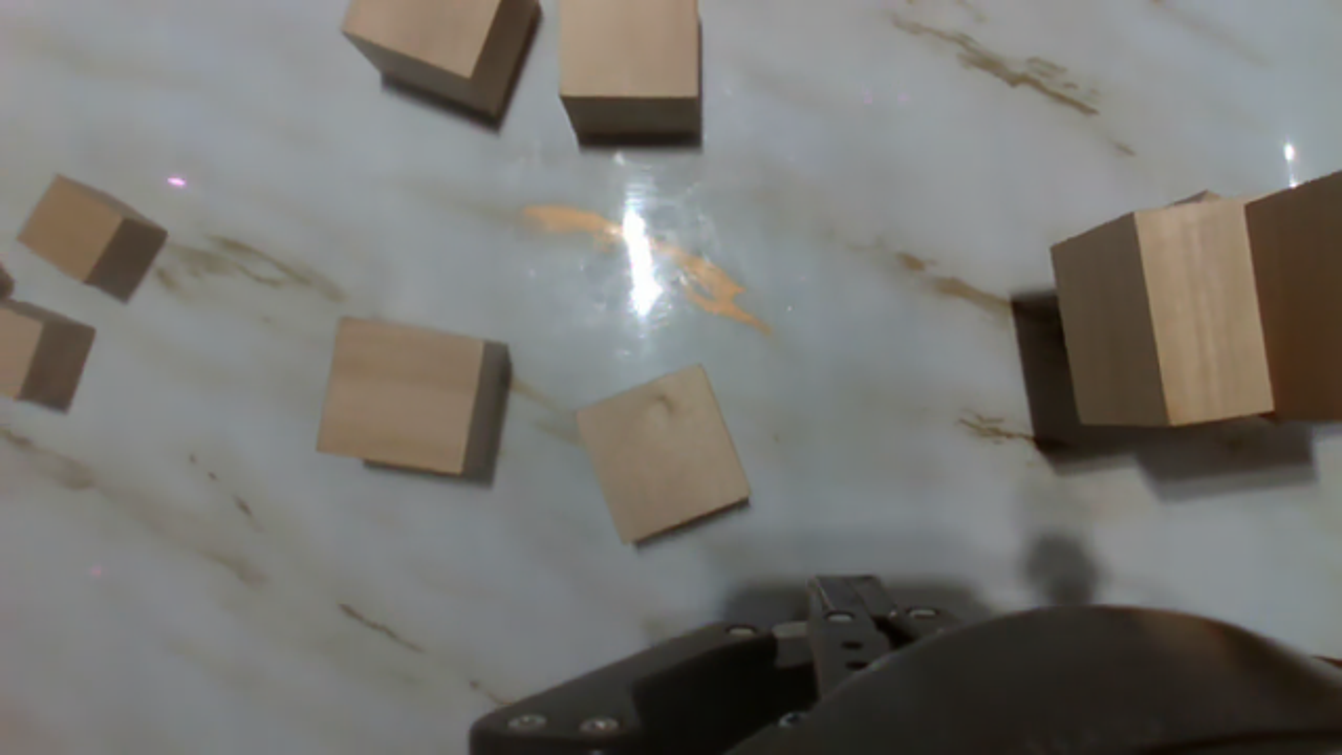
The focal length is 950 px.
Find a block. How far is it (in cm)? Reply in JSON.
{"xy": [655, 430], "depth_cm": 32.7}
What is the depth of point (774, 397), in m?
0.377
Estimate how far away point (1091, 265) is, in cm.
29.3
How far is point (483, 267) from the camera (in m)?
0.377
